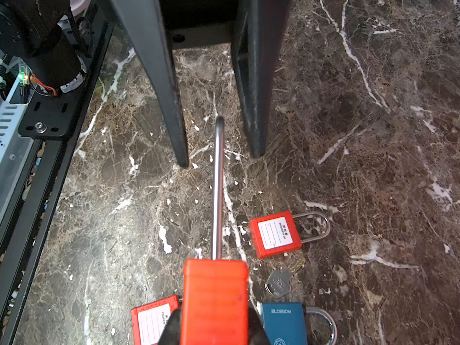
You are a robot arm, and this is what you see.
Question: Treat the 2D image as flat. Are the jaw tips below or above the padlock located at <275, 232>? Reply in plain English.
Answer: The jaw tips appear below the padlock located at <275, 232> in the 2D image.

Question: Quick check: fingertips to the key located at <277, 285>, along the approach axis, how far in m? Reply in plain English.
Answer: I'd say 0.121 meters.

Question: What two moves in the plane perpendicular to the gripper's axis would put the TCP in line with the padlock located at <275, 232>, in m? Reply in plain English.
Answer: Go 0.071 meters right and 0.076 meters down.

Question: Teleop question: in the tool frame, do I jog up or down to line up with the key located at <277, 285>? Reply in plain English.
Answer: It's down.

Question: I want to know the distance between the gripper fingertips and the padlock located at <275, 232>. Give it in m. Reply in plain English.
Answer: Roughly 0.180 meters.

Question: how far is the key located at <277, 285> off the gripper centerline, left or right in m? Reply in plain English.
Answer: Best guess: 0.072 meters right.

